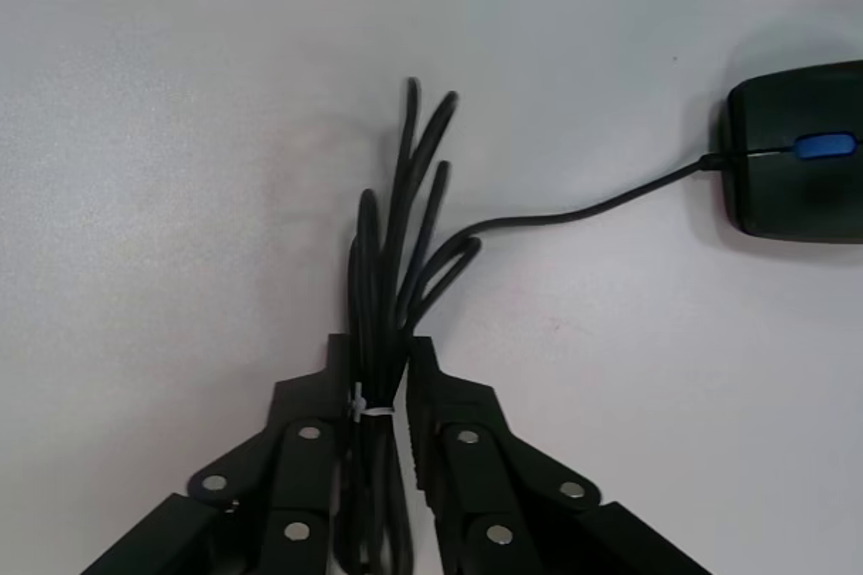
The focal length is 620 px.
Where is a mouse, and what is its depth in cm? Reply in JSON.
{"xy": [840, 148], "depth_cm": 18.2}
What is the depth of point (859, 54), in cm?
20.1
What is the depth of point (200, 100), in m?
0.173
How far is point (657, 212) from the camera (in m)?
0.191
